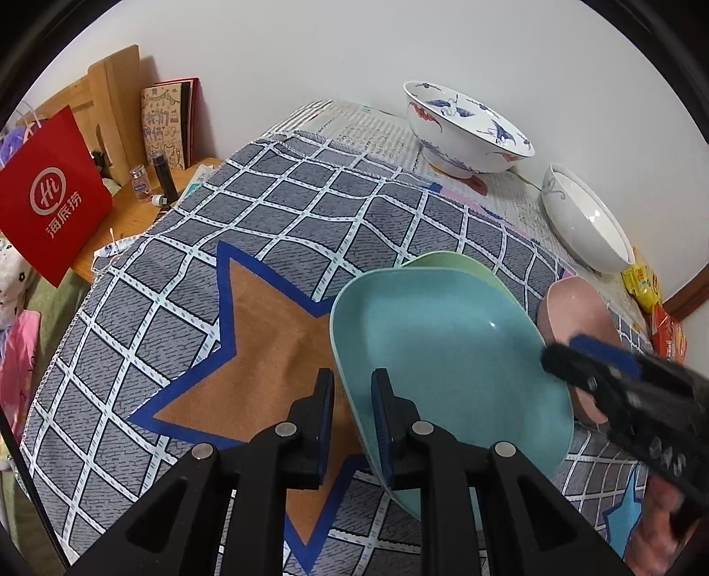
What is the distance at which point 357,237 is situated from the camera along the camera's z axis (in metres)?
0.181

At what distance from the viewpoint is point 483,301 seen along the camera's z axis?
160mm

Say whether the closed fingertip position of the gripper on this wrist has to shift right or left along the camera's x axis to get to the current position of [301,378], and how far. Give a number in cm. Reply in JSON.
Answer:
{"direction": "left", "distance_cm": 2.7}

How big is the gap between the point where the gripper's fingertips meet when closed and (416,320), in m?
0.050

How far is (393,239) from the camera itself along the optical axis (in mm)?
202

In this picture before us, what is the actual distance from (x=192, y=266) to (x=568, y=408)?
0.245m

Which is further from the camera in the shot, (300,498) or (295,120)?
(295,120)

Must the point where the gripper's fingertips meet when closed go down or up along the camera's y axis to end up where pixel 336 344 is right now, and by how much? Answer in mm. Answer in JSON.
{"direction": "up", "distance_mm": 18}

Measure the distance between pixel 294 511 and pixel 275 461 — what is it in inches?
3.44

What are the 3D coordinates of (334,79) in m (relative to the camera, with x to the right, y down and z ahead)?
(-0.025, -0.370, 0.326)

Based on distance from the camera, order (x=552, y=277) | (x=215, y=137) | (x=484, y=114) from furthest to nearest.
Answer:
(x=215, y=137) > (x=484, y=114) > (x=552, y=277)

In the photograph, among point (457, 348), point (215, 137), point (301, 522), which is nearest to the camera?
point (301, 522)

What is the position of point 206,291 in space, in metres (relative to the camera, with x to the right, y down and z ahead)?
(-0.084, -0.010, 0.144)

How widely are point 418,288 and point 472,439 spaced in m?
0.089

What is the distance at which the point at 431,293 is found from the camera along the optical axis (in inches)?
6.04

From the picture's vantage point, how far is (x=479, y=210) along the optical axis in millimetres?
246

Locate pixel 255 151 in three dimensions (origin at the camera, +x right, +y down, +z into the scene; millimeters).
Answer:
(-95, -159, 231)

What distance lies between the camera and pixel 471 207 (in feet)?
0.800

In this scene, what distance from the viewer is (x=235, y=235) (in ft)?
0.553

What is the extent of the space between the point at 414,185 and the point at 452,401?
0.201m

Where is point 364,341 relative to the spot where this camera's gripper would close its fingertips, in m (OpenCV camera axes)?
(0.008, -0.018, 0.006)

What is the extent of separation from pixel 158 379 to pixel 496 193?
0.400m

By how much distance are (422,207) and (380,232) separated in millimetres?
52

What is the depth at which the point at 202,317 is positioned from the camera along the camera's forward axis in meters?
0.138

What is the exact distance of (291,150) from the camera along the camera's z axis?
9.66 inches

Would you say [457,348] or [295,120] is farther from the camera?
[295,120]

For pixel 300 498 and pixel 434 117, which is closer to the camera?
pixel 300 498
